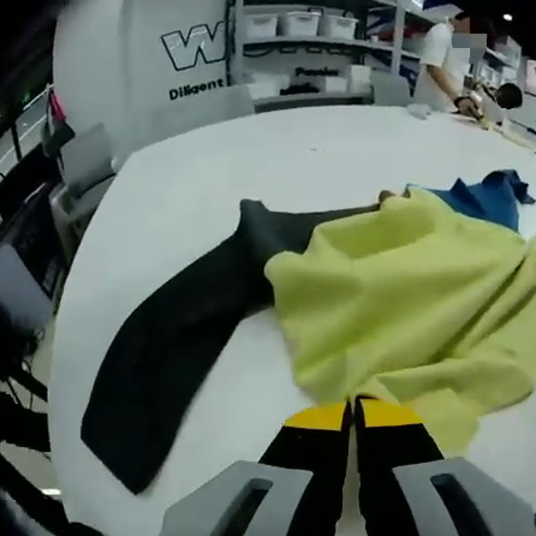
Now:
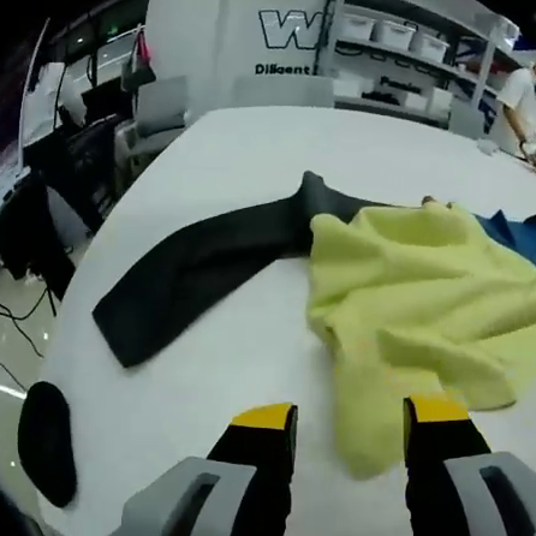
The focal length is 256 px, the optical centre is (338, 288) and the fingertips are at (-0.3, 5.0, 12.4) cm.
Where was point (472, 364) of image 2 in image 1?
[485, 369]
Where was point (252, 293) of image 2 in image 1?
[228, 371]
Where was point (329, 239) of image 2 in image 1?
[291, 282]
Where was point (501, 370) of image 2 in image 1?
[514, 363]
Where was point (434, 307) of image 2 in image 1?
[425, 320]
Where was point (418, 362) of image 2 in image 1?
[430, 387]
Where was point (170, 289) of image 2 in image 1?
[146, 390]
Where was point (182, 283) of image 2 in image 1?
[156, 376]
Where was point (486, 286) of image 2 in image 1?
[471, 273]
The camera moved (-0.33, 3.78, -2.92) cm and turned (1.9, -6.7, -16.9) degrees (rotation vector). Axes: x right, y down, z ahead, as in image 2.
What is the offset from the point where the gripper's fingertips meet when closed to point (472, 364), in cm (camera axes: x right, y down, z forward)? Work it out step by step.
In image 1: (485, 369)
Lens distortion: too large to triangulate
Depth ≈ 17.5 cm
Right of the camera ≈ 10.6 cm
Down from the camera ≈ 6.0 cm
Offset = (right, down, depth) - fingertips = (10.6, 6.0, 17.5) - (-0.3, 5.0, 12.4) = (10.9, 1.0, 5.1) cm
Between the fingers? no
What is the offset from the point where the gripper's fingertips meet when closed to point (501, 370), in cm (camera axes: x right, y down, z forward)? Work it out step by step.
In image 1: (514, 363)
Lens distortion: too large to triangulate
Depth ≈ 17.7 cm
Right of the camera ≈ 13.9 cm
Down from the camera ≈ 7.0 cm
Offset = (right, down, depth) - fingertips = (13.9, 7.0, 17.7) - (-0.3, 5.0, 12.4) = (14.2, 2.0, 5.3) cm
Between the fingers? no
